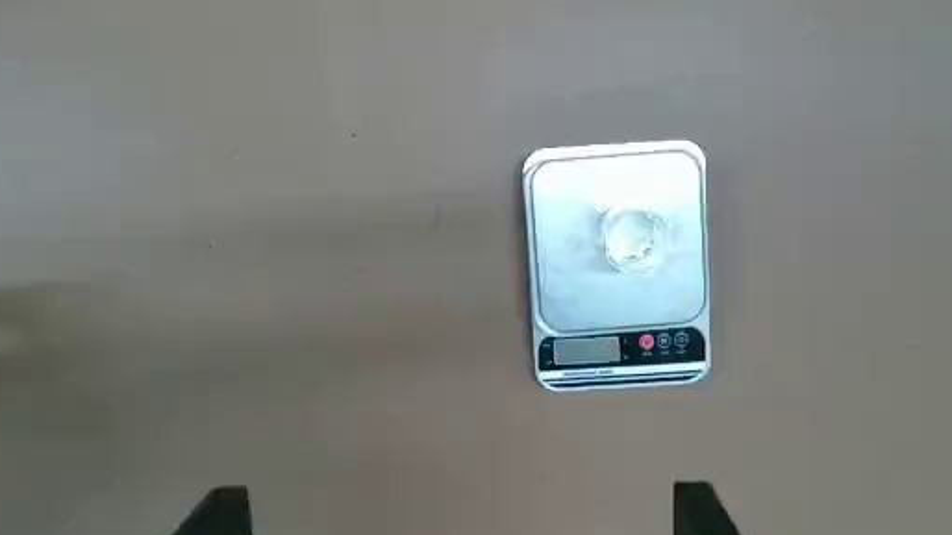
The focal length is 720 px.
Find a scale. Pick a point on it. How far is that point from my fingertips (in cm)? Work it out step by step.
Where the fingertips would meet: pixel (468, 487), depth ≈ 15.6 cm
Scale: pixel (613, 210), depth ≈ 56.8 cm
Forward = object depth - fingertip depth = 56.8 - 15.6 = 41.2 cm
Right of the fingertips ≈ 9.2 cm
Down from the fingertips ≈ -7.5 cm
Distance = sqrt(forward^2 + right^2 + down^2) = sqrt(41.2^2 + 9.2^2 + (-7.5)^2) = 42.9 cm
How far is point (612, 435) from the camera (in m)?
0.62
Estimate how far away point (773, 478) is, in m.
0.63
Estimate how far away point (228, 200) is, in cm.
60.0
